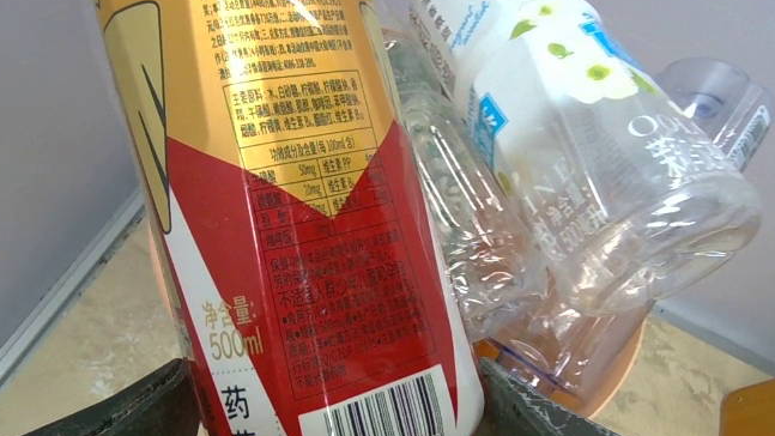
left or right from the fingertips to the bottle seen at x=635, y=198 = right
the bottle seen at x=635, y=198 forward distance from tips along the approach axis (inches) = 1.6
